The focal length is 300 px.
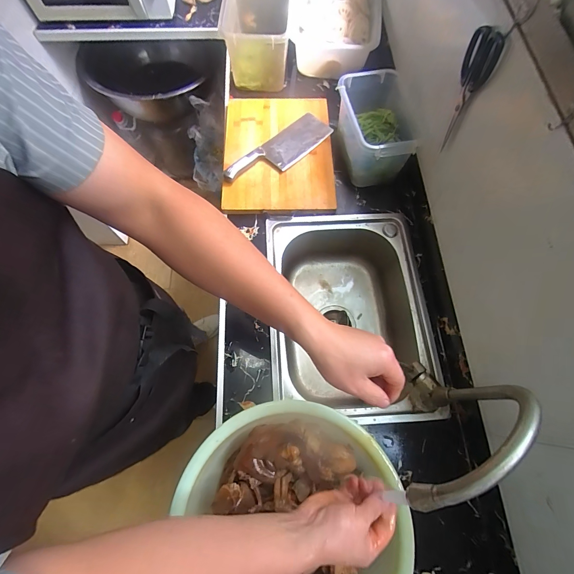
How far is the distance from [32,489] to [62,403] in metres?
0.055

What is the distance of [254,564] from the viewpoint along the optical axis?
0.303 metres

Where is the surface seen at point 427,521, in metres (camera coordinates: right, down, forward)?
(0.237, 0.395, 0.507)

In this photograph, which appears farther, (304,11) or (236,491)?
(304,11)

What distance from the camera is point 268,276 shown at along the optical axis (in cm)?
32.3

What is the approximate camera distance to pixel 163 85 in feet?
3.251

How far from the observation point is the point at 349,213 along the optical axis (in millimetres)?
682

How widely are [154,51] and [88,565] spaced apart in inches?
54.96

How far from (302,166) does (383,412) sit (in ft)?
1.789

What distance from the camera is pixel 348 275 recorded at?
78.5 centimetres

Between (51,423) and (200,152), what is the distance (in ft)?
3.924

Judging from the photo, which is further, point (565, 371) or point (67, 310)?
point (565, 371)

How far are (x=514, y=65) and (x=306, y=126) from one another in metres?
0.402

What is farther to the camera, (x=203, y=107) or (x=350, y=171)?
(x=203, y=107)

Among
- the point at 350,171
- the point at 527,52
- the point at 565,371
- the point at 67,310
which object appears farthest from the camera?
the point at 350,171

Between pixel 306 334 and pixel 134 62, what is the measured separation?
115.4 cm

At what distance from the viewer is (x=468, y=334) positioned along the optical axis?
1.706 ft

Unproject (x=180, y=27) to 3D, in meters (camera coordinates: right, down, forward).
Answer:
(-0.271, -0.663, 0.769)

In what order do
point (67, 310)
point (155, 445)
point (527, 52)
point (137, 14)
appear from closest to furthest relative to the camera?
point (67, 310) < point (527, 52) < point (155, 445) < point (137, 14)

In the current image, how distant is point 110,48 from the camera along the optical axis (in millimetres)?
925

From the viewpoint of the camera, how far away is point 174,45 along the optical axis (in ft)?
3.496

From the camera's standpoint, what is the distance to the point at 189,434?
119.0cm

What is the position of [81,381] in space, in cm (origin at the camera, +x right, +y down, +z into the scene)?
(-17.2, 7.9, 25.2)
